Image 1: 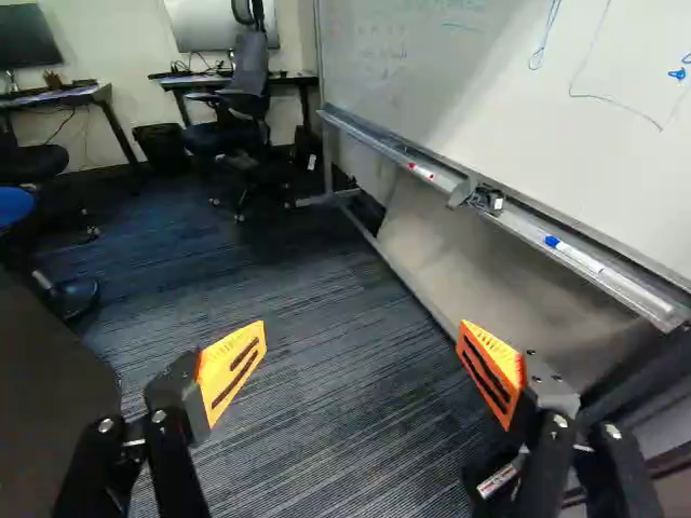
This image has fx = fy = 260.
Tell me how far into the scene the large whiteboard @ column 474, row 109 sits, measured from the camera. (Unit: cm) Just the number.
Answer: 69.1
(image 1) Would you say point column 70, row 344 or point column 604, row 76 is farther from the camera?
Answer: point column 70, row 344
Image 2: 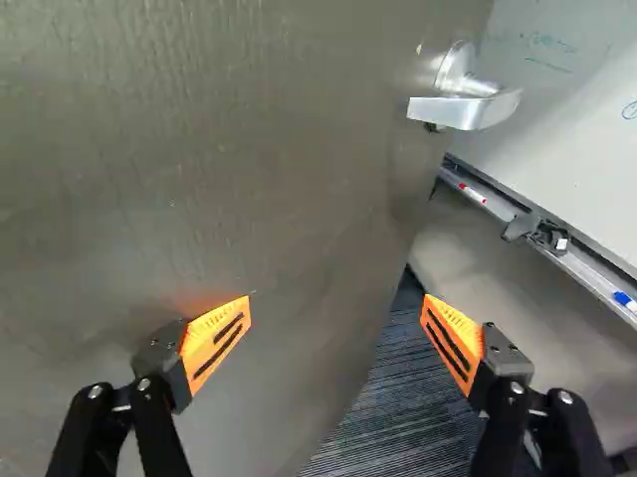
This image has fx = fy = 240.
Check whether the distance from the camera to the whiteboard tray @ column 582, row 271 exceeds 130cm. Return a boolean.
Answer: false
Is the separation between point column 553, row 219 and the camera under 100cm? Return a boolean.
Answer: true
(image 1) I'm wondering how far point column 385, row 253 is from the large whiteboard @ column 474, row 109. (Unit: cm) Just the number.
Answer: 90.3
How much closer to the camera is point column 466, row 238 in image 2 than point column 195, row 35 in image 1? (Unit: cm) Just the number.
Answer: 91.4
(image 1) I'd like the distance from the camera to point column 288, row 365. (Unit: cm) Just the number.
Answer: 106.6
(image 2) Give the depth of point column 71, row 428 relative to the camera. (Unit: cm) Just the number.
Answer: 8.1
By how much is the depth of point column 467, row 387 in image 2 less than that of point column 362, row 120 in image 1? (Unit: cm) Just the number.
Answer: 108.9
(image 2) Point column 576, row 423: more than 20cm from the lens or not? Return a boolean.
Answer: false
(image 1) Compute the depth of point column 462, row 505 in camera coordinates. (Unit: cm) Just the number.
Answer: 75.8
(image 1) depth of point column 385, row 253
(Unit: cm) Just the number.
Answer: 151.6
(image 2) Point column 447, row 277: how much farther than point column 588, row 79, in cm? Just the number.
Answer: 72.2
